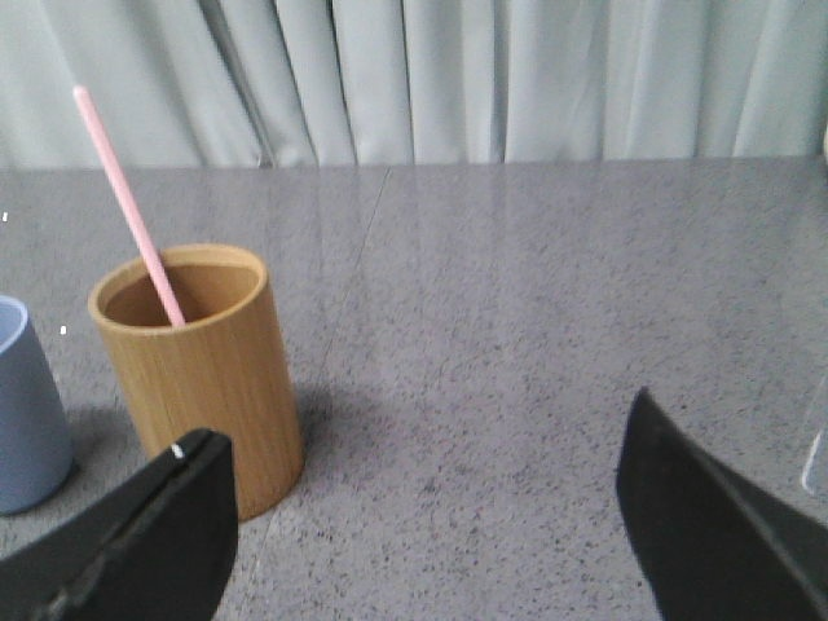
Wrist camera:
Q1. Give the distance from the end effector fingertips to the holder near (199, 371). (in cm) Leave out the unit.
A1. 19.6

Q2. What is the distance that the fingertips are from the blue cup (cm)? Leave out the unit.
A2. 29.6

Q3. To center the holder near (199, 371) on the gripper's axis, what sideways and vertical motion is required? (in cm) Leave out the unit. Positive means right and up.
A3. -9.8, -6.2

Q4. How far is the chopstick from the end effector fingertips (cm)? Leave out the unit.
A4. 26.8

